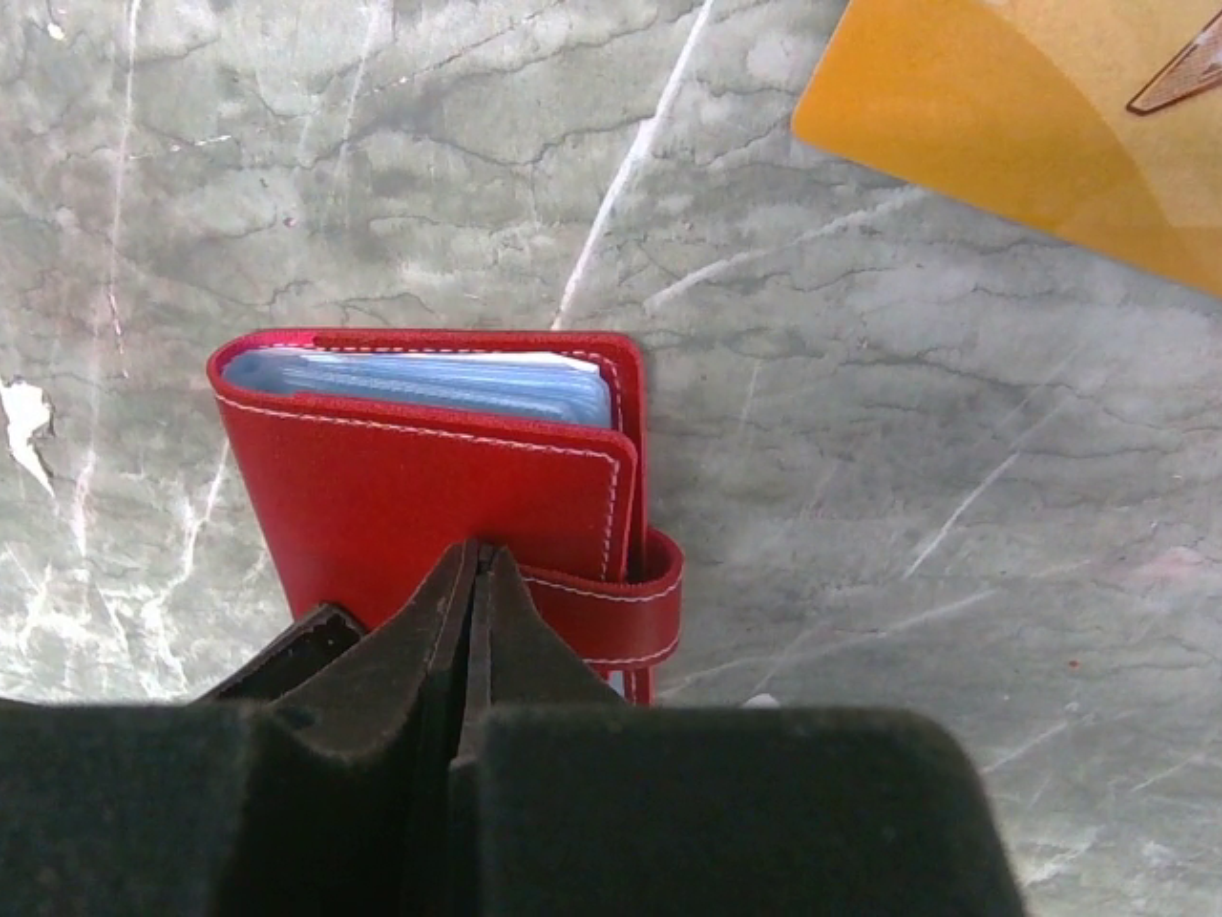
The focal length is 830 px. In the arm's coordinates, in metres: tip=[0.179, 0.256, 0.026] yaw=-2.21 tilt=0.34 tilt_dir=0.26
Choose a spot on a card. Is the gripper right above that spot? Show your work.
Card: pixel (1060, 151)
Going straight down, the gripper lands at: (506, 494)
Gap right in the picture ≈ 0.073 m
Gap up in the picture ≈ 0.073 m
Picture right, in the arm's axes = (cos(yaw), sin(yaw)) = (cos(-2.21), sin(-2.21)) = (-0.597, -0.803)
Picture up, in the arm's axes = (-sin(yaw), cos(yaw)) = (0.803, -0.597)
Move = gap right * picture right + gap up * picture up = 0.073 * (-0.597, -0.803) + 0.073 * (0.803, -0.597) = (0.015, -0.102) m
New position = tip + move = (0.179, 0.256) + (0.015, -0.102) = (0.194, 0.154) m
Distance to move = sqrt(0.015^2 + (-0.102)^2) = 0.103 m
Lined up (within 0.02 m)? 0.103 >= 0.02, so no
